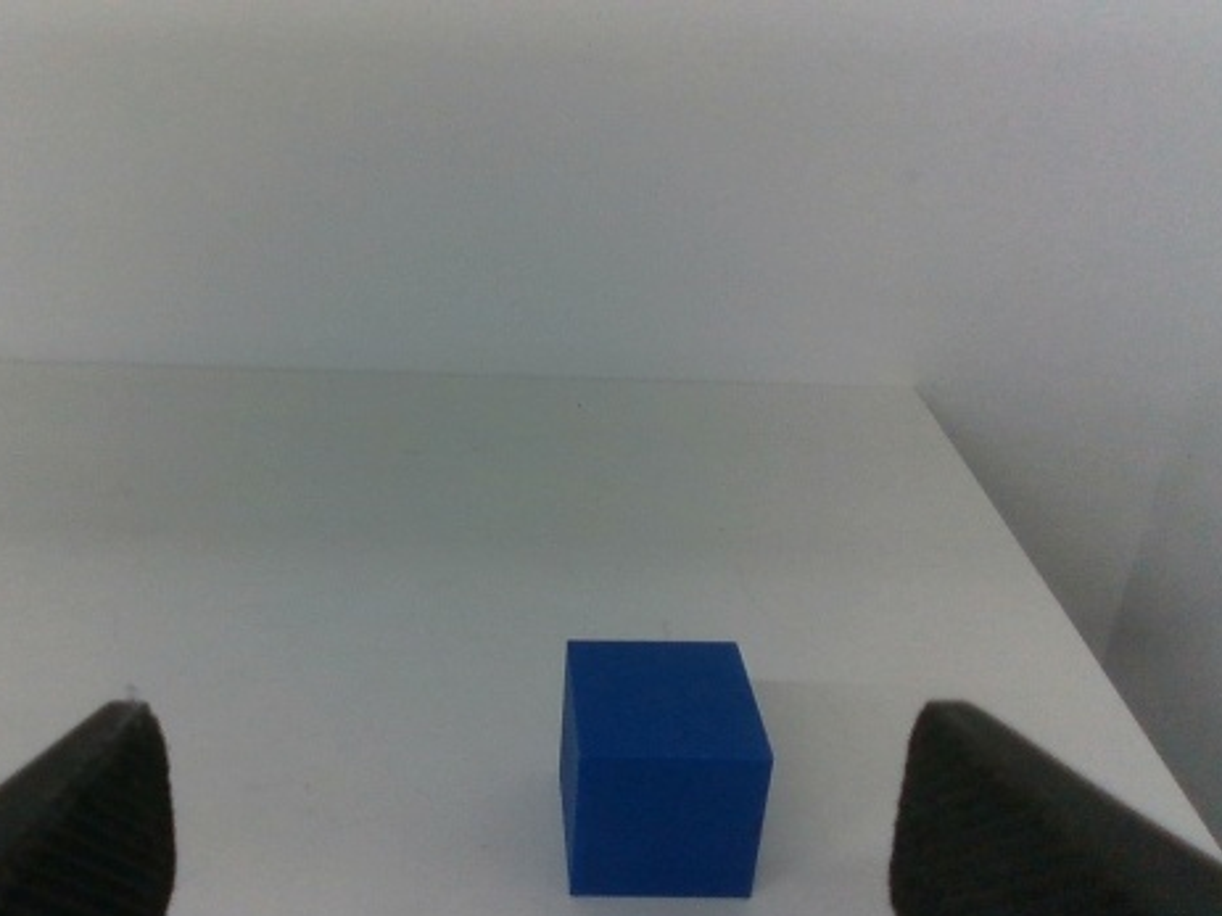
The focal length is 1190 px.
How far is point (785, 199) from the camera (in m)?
0.59
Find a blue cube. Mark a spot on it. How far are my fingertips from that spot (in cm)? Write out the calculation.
Where the fingertips would meet: at (528, 803), depth ~ 11.9 cm
Blue cube: at (663, 766), depth ~ 30.3 cm
Ahead = object depth - fingertip depth = 30.3 - 11.9 = 18.4 cm
Right of the fingertips ~ 4.6 cm
Down from the fingertips ~ 4.0 cm
Distance = sqrt(ahead**2 + right**2 + down**2) = sqrt(18.4**2 + 4.6**2 + 4.0**2) = 19.4 cm
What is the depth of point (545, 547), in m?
0.49
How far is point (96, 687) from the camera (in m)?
0.41
